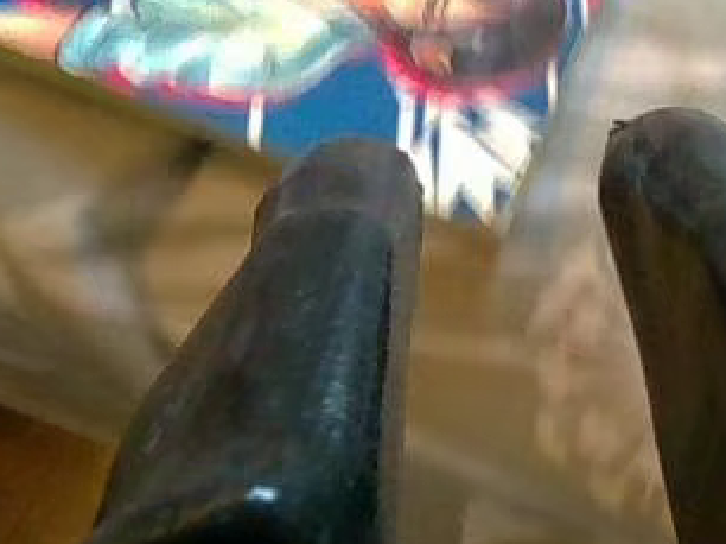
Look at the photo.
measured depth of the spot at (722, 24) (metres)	0.24
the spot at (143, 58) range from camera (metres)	0.24
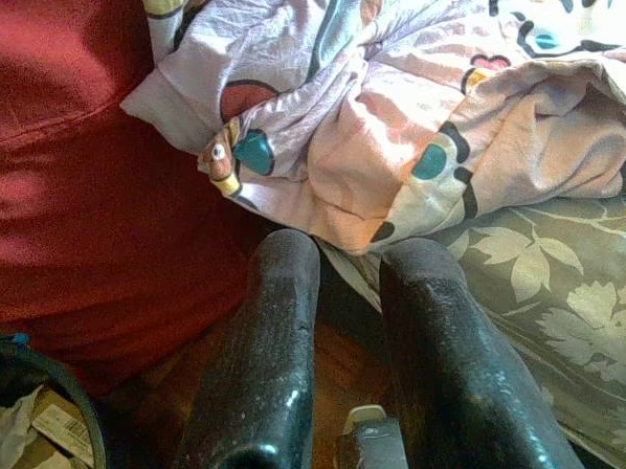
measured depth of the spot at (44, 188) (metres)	0.35
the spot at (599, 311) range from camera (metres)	0.33
